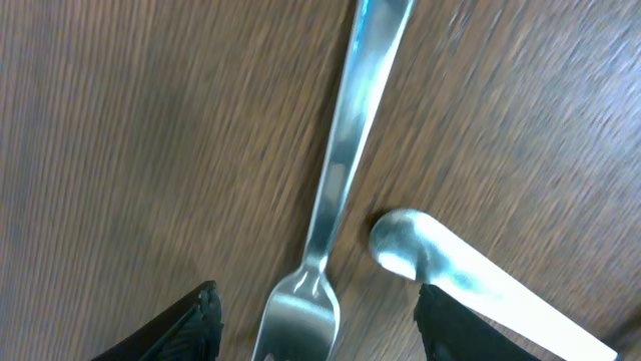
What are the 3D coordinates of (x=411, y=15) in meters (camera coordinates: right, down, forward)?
(0.026, -0.045, 0.089)

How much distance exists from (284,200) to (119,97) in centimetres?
6.7

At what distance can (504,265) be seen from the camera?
0.317ft

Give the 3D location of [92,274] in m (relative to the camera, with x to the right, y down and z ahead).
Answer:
(-0.089, 0.037, 0.127)

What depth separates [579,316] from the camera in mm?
96

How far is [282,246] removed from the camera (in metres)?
0.109

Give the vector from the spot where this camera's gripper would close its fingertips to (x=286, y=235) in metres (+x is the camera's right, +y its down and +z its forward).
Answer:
(-0.010, -0.016, 0.013)

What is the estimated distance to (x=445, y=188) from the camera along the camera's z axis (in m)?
0.096

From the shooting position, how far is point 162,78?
0.349 feet

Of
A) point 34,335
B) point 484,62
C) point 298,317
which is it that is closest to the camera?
point 484,62

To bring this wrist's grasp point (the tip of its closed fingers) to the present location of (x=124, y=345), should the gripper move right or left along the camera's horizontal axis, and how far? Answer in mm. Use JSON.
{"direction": "left", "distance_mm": 35}

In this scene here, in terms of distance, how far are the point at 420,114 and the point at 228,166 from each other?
62mm

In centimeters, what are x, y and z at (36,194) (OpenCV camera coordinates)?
(-10.9, 0.6, 12.5)

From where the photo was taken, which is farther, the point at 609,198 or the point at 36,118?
the point at 36,118

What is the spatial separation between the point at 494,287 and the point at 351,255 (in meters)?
0.044

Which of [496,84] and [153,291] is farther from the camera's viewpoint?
[153,291]

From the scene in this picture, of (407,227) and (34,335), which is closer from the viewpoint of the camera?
(407,227)

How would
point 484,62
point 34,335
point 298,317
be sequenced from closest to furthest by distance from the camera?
point 484,62
point 298,317
point 34,335

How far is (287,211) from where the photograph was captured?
10.7cm

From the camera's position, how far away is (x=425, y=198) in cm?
9.8

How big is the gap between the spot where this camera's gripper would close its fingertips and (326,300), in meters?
0.013

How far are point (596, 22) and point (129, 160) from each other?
5.71 inches

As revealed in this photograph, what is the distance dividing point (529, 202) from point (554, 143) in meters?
0.017

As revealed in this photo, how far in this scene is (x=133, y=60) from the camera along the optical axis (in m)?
0.107

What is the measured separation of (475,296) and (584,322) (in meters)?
0.032

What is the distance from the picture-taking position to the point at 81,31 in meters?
0.109

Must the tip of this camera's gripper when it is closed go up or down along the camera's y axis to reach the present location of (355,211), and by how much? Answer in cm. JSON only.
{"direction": "up", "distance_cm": 2.5}
